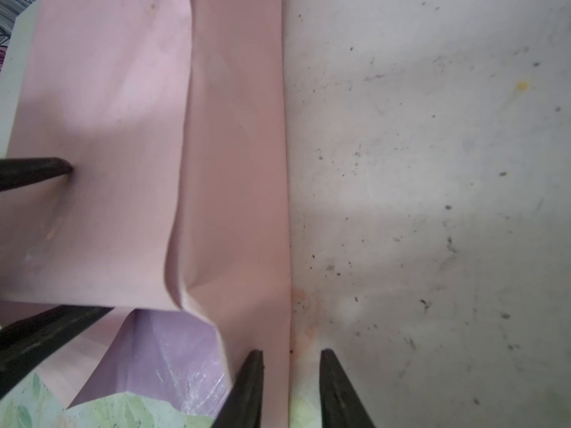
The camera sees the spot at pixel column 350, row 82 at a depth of 0.14 metres.
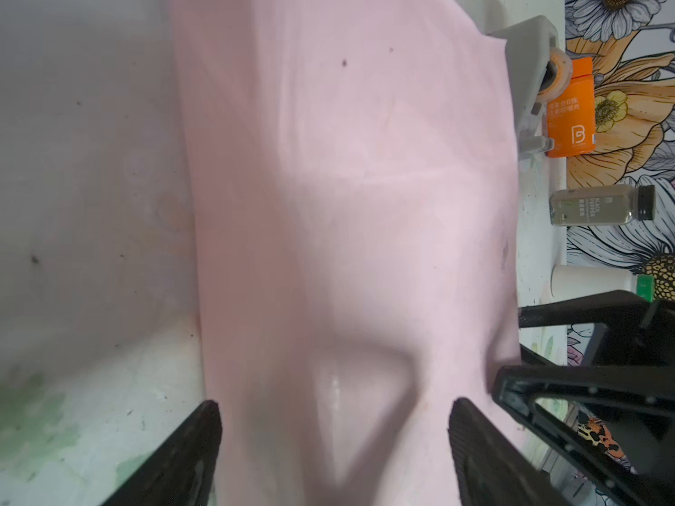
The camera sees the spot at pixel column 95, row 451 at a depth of 0.11 metres.
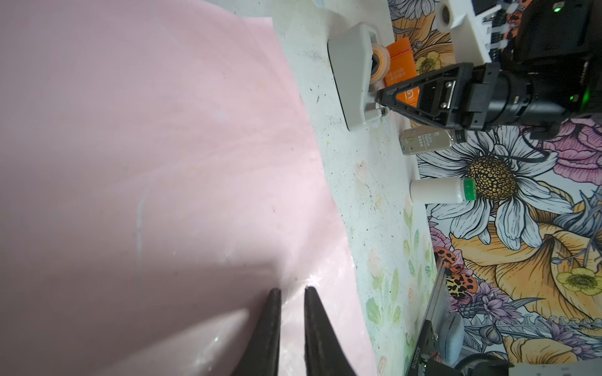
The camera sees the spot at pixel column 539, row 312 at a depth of 0.50 metres.
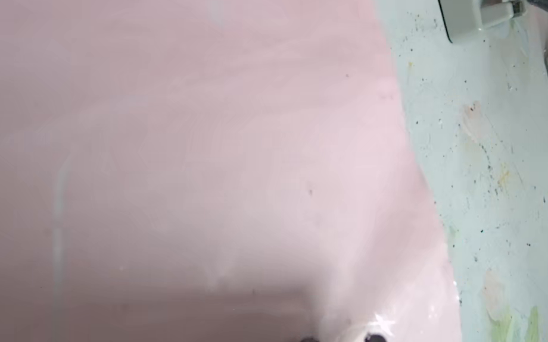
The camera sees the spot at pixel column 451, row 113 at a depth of 0.27 metres.
